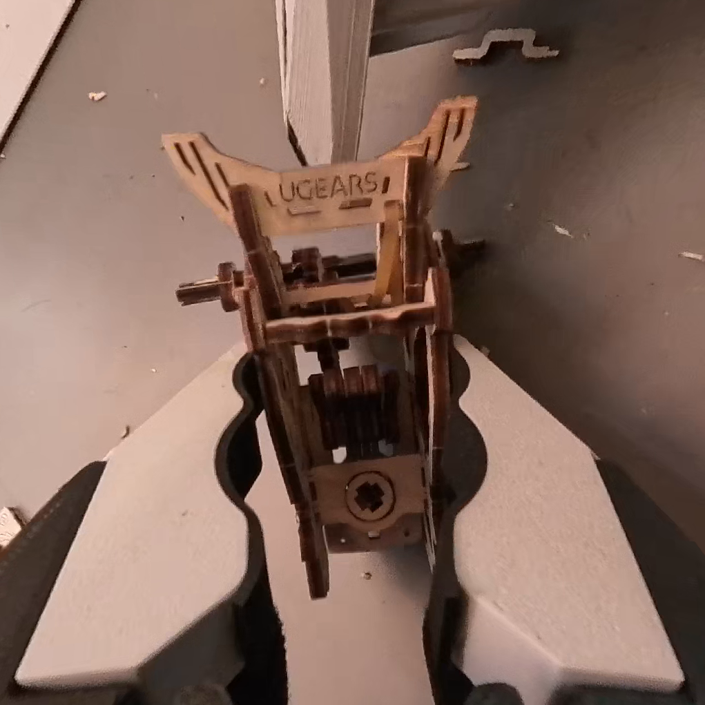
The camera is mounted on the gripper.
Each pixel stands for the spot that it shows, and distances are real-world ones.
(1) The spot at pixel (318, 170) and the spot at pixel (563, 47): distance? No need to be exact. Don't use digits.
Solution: Eleven centimetres
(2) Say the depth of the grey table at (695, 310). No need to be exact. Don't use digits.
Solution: Fourteen centimetres
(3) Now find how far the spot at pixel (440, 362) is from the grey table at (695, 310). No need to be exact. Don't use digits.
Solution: Seven centimetres
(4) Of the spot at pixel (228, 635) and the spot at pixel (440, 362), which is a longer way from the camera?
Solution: The spot at pixel (440, 362)
